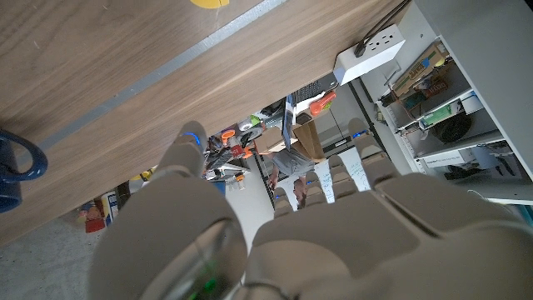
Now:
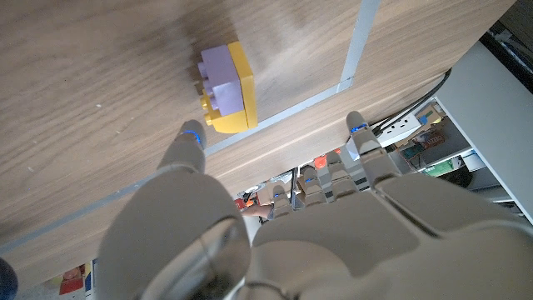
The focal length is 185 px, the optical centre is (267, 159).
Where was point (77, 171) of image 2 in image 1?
[77, 57]
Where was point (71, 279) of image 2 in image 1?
[93, 219]
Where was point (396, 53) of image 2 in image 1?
out of view
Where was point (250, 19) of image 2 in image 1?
out of view
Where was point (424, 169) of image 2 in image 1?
[422, 117]
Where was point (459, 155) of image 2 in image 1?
[458, 98]
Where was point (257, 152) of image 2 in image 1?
[242, 63]
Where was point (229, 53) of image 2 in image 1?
out of view
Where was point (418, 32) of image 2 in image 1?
out of view
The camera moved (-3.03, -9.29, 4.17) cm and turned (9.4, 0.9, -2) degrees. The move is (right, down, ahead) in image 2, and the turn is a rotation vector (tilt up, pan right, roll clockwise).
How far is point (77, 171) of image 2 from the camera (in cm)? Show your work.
Same point in image 1: (77, 57)
Lens distortion: small, but non-square pixels can throw off triangulation
Depth by eye ≈ 18.9 cm
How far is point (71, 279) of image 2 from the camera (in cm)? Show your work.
Same point in image 1: (93, 219)
Lens distortion: small, but non-square pixels can throw off triangulation
Depth by eye ≈ 81.9 cm
